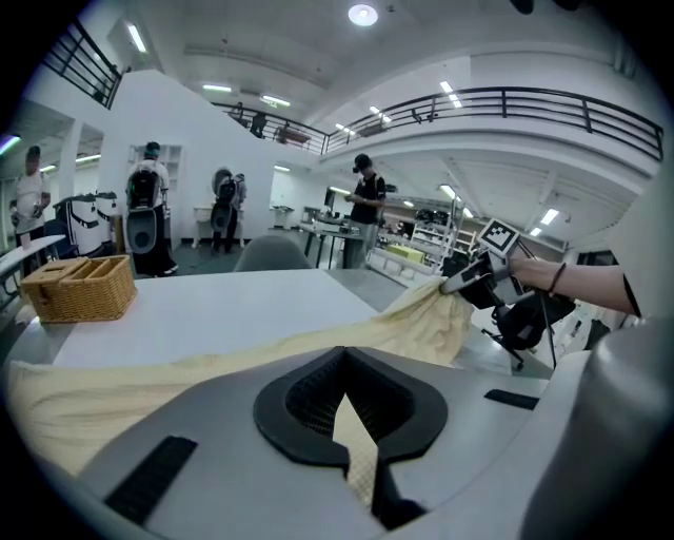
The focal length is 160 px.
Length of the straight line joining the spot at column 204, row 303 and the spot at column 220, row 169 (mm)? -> 3584
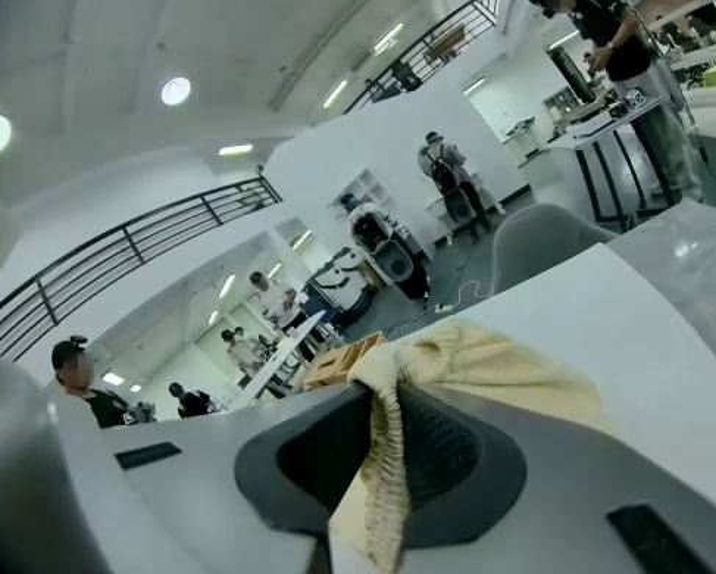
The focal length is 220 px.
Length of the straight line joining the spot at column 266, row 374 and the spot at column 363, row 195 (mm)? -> 3207
